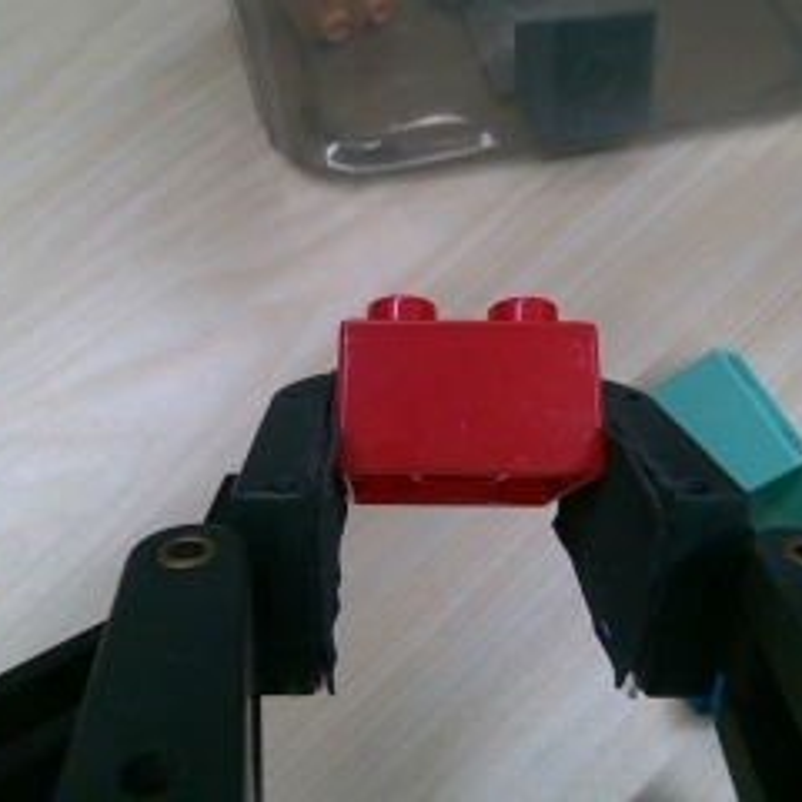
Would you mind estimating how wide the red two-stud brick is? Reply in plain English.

Roughly 2.4 centimetres.

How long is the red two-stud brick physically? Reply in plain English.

That's around 3.4 centimetres.

